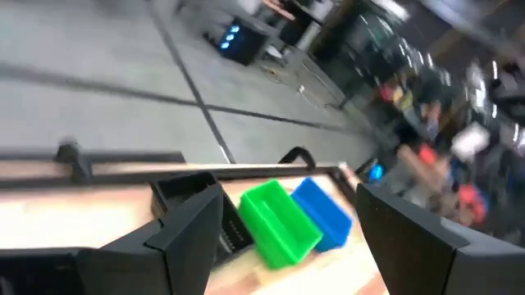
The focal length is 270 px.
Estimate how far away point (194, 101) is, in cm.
231.5
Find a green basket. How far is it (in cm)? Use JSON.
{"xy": [277, 242], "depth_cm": 45.5}
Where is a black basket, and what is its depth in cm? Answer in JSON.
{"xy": [174, 189], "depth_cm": 44.6}
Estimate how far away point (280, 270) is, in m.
0.50
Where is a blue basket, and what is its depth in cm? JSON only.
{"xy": [329, 216], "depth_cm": 65.2}
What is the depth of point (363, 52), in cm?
472.0
